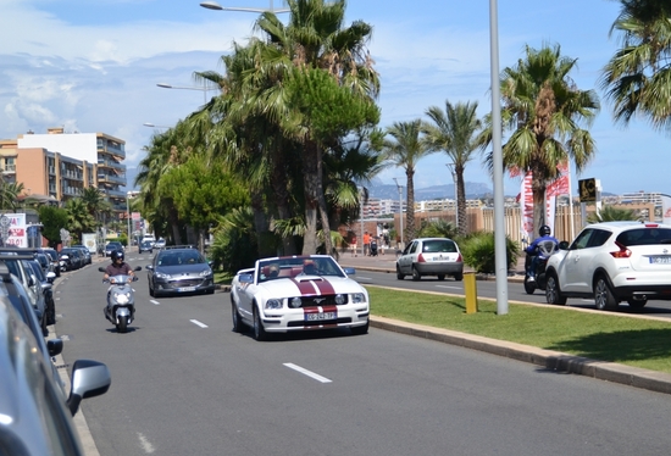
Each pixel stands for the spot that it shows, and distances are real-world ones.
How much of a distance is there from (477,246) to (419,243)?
2.84 metres

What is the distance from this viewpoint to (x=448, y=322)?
18000 mm

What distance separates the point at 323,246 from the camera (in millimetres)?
34435

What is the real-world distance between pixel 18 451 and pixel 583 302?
21793mm

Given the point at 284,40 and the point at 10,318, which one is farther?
the point at 284,40

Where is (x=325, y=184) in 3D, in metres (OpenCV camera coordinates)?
(-0.34, -1.43, 33.93)

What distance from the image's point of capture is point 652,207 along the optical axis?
6646cm

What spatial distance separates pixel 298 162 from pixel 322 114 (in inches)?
213

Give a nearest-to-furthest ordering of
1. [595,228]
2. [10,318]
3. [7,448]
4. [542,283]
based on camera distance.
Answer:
[7,448], [10,318], [595,228], [542,283]

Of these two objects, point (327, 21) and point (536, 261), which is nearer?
point (536, 261)

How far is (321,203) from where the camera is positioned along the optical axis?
1278 inches

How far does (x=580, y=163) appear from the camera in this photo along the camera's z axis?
126 feet

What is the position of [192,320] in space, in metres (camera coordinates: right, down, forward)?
(-3.27, 2.10, 23.39)

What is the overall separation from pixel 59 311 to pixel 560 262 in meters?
15.0

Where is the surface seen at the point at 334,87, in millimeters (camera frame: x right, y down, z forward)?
(-18, -4159, 30339)

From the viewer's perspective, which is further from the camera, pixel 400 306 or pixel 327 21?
pixel 327 21

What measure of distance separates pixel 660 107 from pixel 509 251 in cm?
1333

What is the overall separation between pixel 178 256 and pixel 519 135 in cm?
1304

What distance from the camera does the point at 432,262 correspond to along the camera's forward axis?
123 feet

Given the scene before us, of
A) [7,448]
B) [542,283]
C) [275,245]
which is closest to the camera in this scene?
[7,448]

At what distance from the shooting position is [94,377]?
13.1ft

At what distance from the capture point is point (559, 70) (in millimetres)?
37531

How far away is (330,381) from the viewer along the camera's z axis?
12438mm
